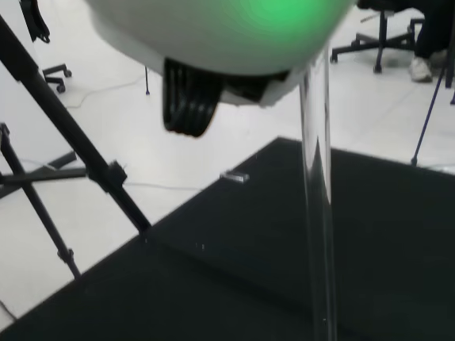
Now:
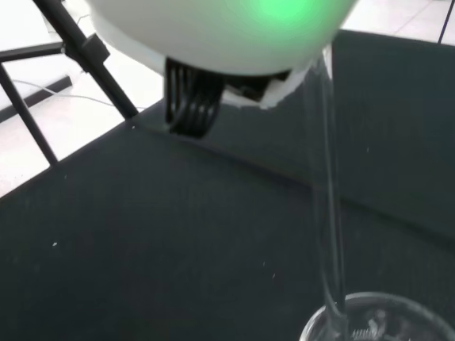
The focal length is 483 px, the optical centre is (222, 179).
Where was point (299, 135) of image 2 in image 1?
[293, 255]
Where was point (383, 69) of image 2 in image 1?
[366, 190]
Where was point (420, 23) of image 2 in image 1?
[406, 106]
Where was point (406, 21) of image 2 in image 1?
[393, 103]
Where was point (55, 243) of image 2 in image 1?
out of view
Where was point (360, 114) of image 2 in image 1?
[346, 236]
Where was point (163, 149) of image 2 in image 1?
[173, 266]
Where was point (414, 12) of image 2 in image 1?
[400, 95]
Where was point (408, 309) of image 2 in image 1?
out of view
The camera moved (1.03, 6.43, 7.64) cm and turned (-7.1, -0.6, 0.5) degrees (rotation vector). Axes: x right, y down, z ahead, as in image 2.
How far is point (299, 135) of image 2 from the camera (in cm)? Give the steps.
Match in image 1: (293, 255)
Lens distortion: small
Without the rotation = (293, 255) rotated by (7.1, 0.6, -0.5) degrees = (298, 194)
Shift in y = 194 − 135 = 59 px
Pixels from centre = 194 − 179 = 15 px
Depth = (focal length × move down − pixels from centre × move ahead) / shift = (483 × 6.43 − 15 × 7.64) / 59 = (3105.69 − 114.6) / 59 = 2991.09 / 59 = 50.7 cm
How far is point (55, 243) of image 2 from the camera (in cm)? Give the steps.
Match in image 1: out of view, so can't triangulate
Depth by eye ≈ 42.4 cm
